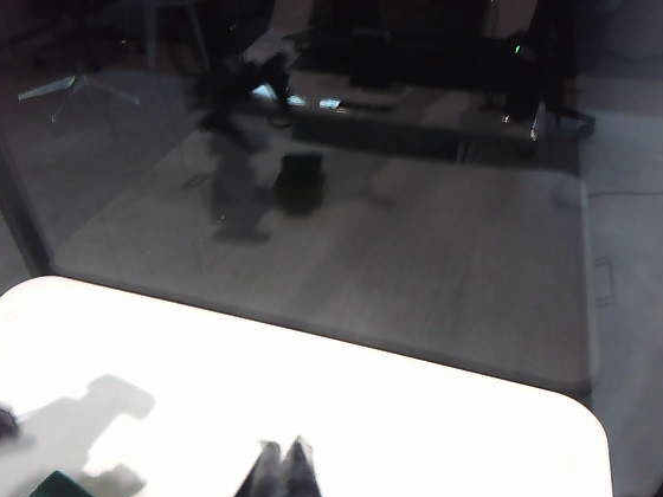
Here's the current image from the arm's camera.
- The spot at pixel column 84, row 341 and the spot at pixel column 197, row 463: which one is nearer to the camera?
- the spot at pixel column 197, row 463
- Between the spot at pixel column 297, row 370 and the spot at pixel column 554, row 490, which is further from where the shot was taken?
- the spot at pixel column 297, row 370
- the depth at the spot at pixel column 470, row 463 (centimetres)?
- 50.4 centimeters
- Is the spot at pixel column 407, row 471 less than 100 centimeters out from the lens? (yes/no)
- yes
- How far away from the viewer does the spot at pixel column 586, row 478 sit (centimetres)?
- 49.0 centimeters
